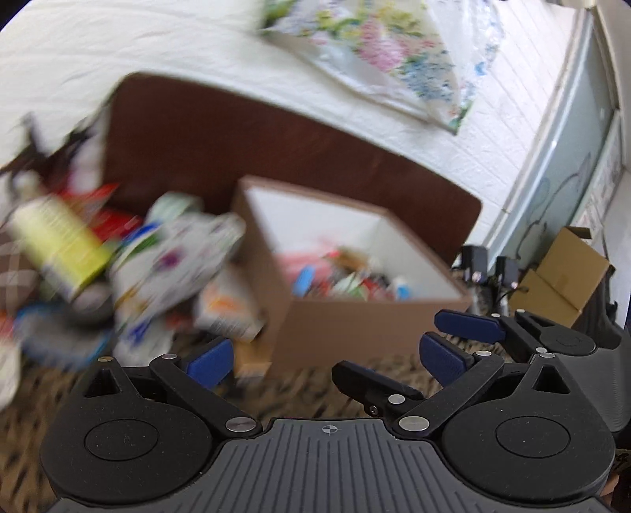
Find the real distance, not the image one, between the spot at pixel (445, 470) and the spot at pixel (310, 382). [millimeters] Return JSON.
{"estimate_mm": 284}
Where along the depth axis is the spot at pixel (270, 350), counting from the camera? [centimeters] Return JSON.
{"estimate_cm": 27.6}
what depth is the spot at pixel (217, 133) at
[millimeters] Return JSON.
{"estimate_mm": 375}
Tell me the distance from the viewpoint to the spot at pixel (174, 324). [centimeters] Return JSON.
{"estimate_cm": 28.3}
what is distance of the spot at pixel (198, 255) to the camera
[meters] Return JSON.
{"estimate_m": 0.247}
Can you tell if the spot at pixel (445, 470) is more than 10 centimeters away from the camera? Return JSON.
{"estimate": false}
